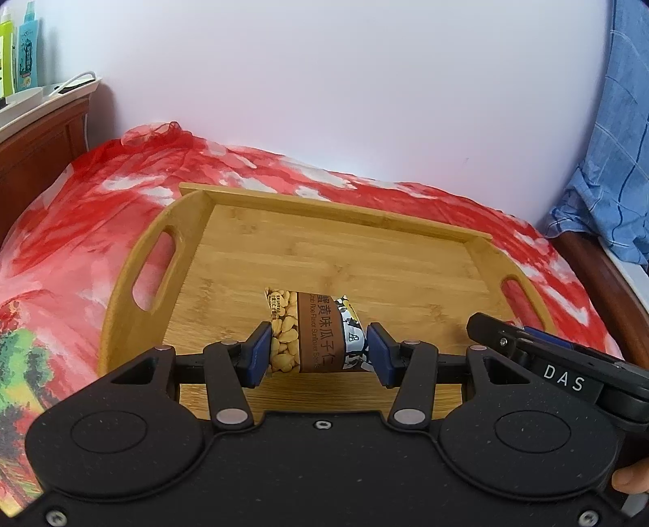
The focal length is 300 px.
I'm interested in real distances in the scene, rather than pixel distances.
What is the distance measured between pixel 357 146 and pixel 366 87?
0.106m

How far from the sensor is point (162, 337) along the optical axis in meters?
0.179

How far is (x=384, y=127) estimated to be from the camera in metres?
0.468

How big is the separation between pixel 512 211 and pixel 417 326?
492 mm

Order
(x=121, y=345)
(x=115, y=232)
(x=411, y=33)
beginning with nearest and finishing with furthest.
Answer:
(x=121, y=345)
(x=115, y=232)
(x=411, y=33)

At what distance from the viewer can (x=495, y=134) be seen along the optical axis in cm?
45.9

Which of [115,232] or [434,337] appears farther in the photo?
[115,232]

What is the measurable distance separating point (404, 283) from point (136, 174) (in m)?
0.371

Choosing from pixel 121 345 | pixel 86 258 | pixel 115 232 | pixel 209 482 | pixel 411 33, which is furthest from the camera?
pixel 411 33

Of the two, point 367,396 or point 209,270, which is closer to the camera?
point 367,396

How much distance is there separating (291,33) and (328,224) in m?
0.313

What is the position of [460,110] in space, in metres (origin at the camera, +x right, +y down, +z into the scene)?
(0.236, -0.249, 0.437)

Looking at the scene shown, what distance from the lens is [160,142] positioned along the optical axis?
1.419ft

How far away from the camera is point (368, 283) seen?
0.264 m

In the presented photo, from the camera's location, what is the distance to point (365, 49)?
38.4 cm

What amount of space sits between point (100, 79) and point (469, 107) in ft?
2.143

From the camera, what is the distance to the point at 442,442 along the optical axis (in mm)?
49

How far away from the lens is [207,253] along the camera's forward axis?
0.249m

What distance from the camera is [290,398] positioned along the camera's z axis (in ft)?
0.549

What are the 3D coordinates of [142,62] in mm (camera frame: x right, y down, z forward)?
(-309, -333, 373)

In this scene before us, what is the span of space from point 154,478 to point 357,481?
3.7cm

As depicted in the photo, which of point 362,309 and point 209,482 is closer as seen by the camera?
point 209,482

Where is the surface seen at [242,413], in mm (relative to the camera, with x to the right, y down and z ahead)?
(-18, 36, 61)
